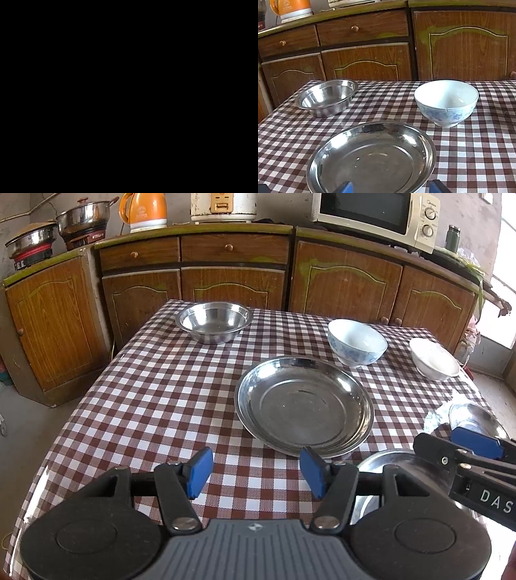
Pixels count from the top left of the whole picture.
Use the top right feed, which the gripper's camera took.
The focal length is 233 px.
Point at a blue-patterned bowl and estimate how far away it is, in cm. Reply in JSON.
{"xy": [446, 101], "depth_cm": 49.6}
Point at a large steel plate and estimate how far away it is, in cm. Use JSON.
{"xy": [371, 164], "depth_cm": 39.5}
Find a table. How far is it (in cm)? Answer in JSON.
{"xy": [498, 160], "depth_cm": 35.6}
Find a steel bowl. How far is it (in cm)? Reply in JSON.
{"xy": [326, 96], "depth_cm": 61.4}
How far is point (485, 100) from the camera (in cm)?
52.7
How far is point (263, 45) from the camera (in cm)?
93.7
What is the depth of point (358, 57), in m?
0.858
